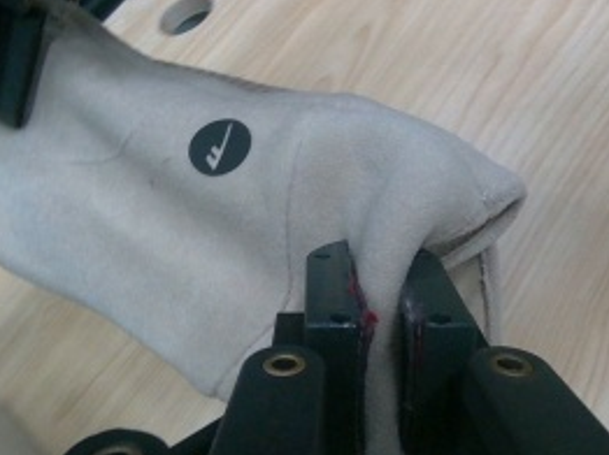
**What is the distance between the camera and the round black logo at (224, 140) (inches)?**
5.3 inches from the camera.

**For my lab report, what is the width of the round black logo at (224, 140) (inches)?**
My estimate is 0.7 inches.

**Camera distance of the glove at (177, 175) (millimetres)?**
That's 134 millimetres.

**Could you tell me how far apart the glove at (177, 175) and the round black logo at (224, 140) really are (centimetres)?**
It's about 1.5 centimetres.

